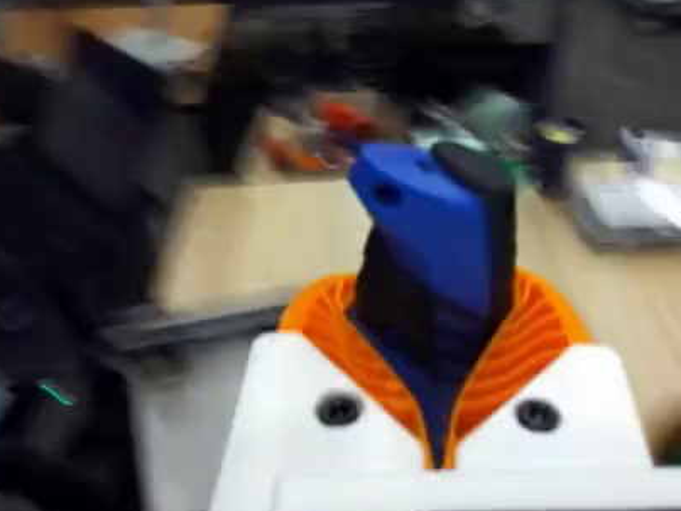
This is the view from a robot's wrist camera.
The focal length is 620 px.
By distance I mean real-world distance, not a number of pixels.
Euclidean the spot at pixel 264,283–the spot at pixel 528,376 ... 63 centimeters
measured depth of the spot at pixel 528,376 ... 14 centimeters
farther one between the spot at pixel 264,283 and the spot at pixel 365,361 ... The spot at pixel 264,283
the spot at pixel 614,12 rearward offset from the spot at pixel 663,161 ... 246 centimeters
